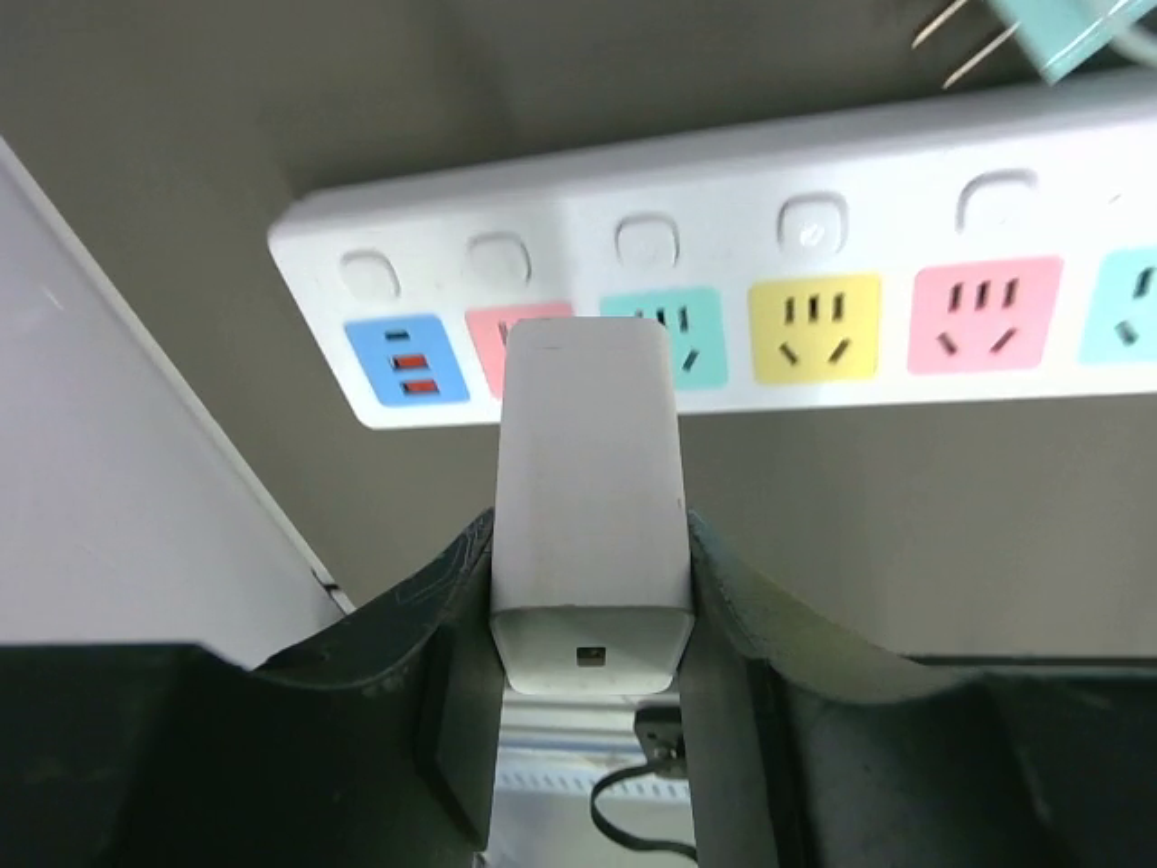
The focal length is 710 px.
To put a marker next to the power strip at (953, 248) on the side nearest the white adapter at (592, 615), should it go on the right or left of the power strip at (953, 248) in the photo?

left

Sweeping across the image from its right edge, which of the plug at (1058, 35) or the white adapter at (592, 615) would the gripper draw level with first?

the plug

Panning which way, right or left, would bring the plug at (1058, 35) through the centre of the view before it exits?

right

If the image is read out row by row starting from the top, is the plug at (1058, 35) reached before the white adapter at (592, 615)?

yes

